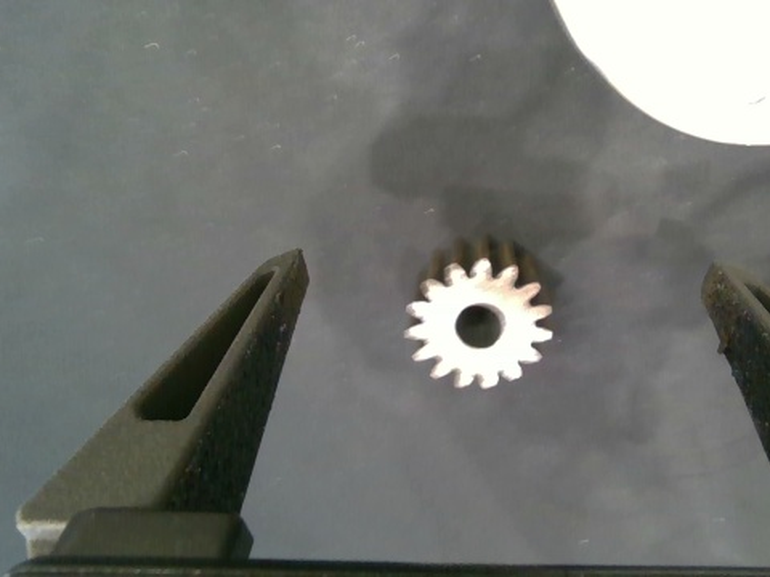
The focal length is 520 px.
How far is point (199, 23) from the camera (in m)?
0.14
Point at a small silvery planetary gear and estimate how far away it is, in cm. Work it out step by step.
Pixel: (478, 330)
Edge pixels: (478, 242), (478, 383)
Apparent span = 383 - 242 = 141 px
Actual span: about 4.5 cm
Distance = focal length * actual span / apparent span = 520 * 4.5 / 141 = 16.6 cm
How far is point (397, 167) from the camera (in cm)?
15.9
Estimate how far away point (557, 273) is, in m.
0.17
